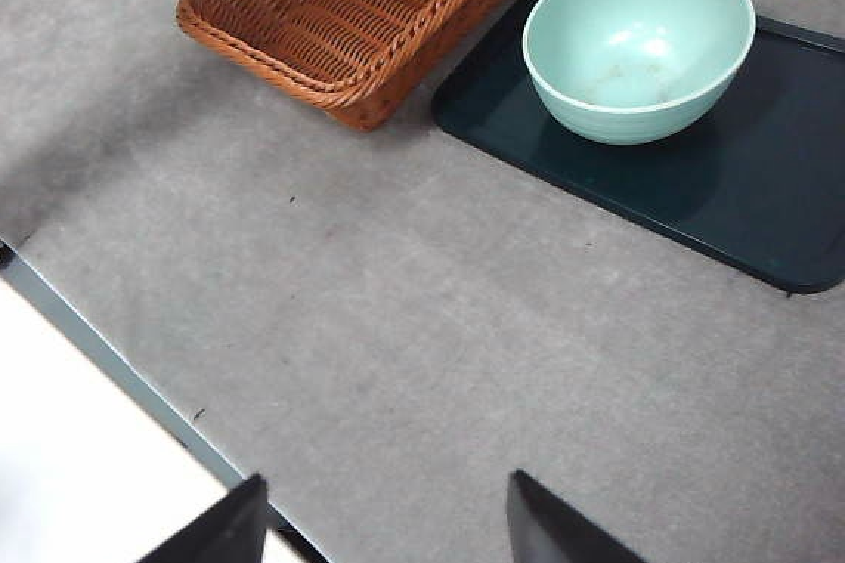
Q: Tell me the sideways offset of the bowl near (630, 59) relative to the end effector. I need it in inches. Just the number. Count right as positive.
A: 6.1
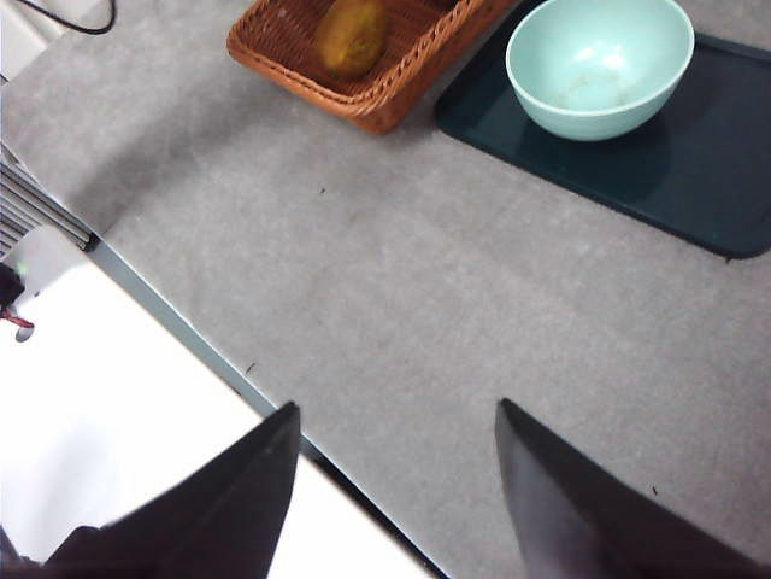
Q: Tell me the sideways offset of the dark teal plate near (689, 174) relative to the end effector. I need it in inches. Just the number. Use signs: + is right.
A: 7.8
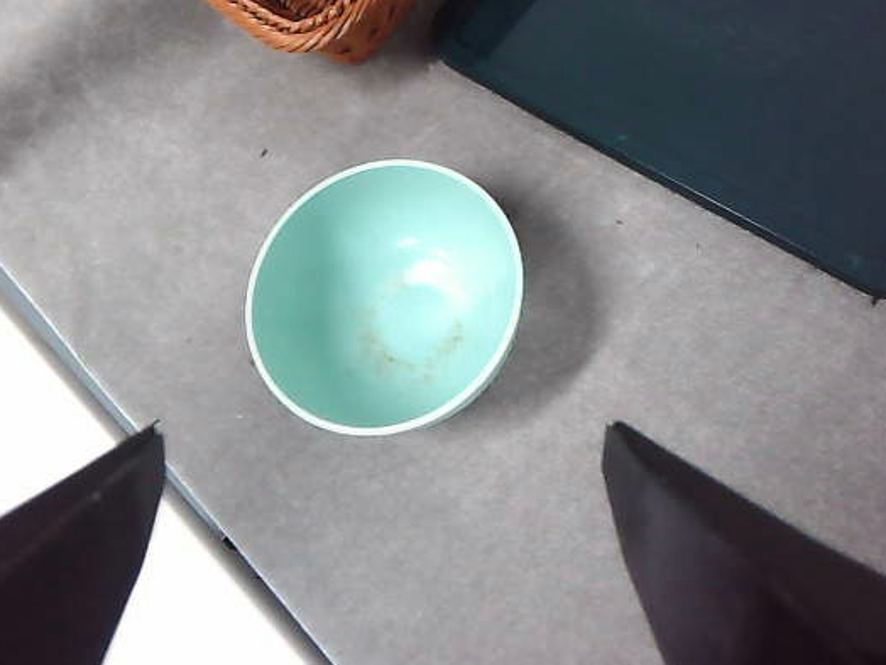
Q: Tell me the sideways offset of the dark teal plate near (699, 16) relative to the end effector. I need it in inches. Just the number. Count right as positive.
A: 5.9
